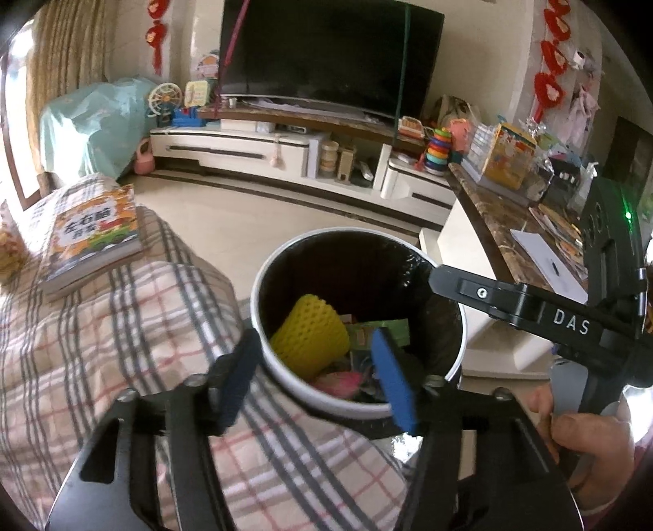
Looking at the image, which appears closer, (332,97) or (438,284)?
(438,284)

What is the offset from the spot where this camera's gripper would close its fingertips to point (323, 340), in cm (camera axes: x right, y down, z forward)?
(0.8, 3.1, 9.4)

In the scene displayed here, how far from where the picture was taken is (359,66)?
3.110ft

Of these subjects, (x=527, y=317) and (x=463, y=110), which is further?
(x=463, y=110)

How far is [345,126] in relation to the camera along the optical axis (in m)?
1.072

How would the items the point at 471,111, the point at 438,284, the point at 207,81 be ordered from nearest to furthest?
the point at 438,284
the point at 471,111
the point at 207,81

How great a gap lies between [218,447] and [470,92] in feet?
5.666

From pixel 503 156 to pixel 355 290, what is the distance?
739 millimetres

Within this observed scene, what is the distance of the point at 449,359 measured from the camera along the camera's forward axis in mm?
193

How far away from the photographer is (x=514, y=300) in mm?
84

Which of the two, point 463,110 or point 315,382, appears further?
point 463,110

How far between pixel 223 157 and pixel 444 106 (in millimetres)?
1307

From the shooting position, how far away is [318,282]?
30.0cm

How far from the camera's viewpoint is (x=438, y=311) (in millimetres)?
247

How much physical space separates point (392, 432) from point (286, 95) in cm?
151.3

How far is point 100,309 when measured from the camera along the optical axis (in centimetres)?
18.3

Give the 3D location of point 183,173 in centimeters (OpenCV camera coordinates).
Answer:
(-87.4, -64.0, 144.3)

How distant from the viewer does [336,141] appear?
1273mm

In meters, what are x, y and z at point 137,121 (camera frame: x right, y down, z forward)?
(-1.191, -0.995, 1.161)

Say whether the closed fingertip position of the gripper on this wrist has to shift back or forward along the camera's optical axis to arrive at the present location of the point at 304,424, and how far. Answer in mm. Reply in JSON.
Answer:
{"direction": "forward", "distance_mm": 20}

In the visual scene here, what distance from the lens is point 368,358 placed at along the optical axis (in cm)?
27.4

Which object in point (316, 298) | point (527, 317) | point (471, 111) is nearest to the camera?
point (527, 317)

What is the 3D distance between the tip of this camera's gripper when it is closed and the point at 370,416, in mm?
86

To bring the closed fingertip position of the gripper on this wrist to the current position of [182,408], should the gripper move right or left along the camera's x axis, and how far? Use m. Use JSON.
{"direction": "left", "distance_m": 0.038}

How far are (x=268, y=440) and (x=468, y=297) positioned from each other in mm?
156

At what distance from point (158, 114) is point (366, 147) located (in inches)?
55.85

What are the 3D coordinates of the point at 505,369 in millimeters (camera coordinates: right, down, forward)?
(623, 327, 596)
